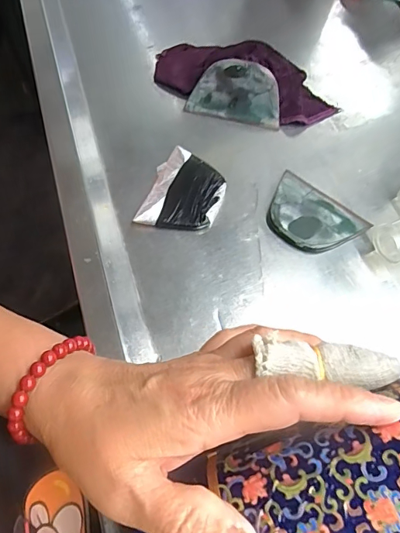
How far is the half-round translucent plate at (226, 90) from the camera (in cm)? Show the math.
Opposite edges: (185, 101), (279, 121)
Real size: about 9.1 cm
Size in pixels = sqrt((279 - 185)^2 + (121 - 101)^2) = 96 px
Focal length: about 440 px
Depth = focal length * real size / size in pixels = 440 * 9.1 / 96 = 41.7 cm
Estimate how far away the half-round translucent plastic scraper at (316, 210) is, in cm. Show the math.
Opposite edges: (280, 178), (365, 232)
Real size: about 8.4 cm
Size in pixels = sqrt((365 - 280)^2 + (232 - 178)^2) = 101 px
Depth = focal length * real size / size in pixels = 440 * 8.4 / 101 = 36.6 cm
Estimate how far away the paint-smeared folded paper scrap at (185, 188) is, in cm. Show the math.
Opposite edges: (180, 146), (143, 225)
Real size: about 7.4 cm
Size in pixels = sqrt((180 - 143)^2 + (225 - 146)^2) = 87 px
Depth = focal length * real size / size in pixels = 440 * 7.4 / 87 = 37.4 cm
